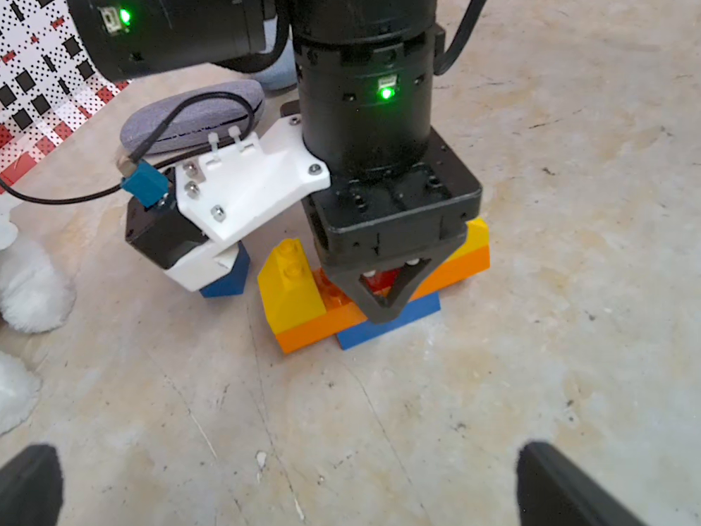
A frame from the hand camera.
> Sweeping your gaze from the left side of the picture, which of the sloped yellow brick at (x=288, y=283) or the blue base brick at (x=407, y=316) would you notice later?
the blue base brick
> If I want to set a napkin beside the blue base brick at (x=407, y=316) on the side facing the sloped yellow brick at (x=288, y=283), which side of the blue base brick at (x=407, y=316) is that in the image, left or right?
left
